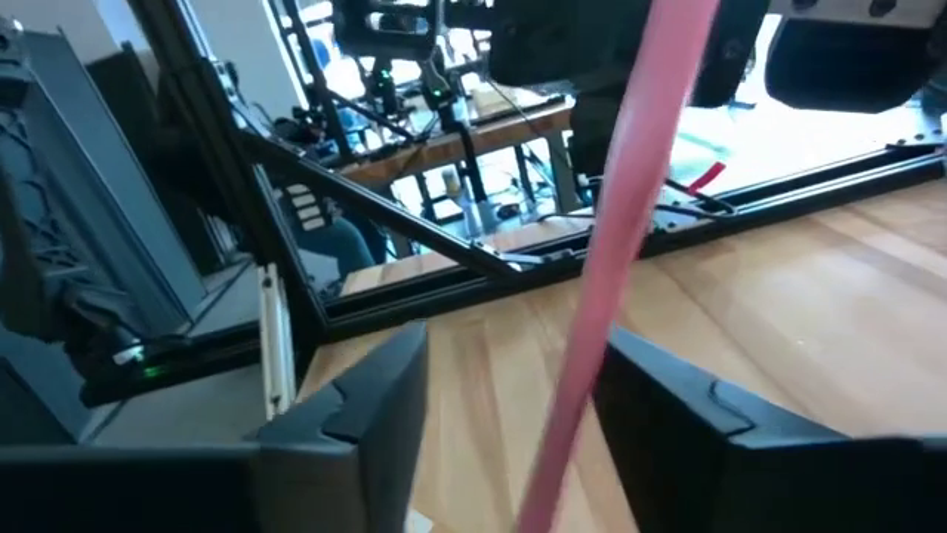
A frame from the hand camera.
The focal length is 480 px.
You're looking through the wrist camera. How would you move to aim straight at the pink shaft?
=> Shift it 0.020 m right and 0.063 m up.
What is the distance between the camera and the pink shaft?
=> About 0.067 m.
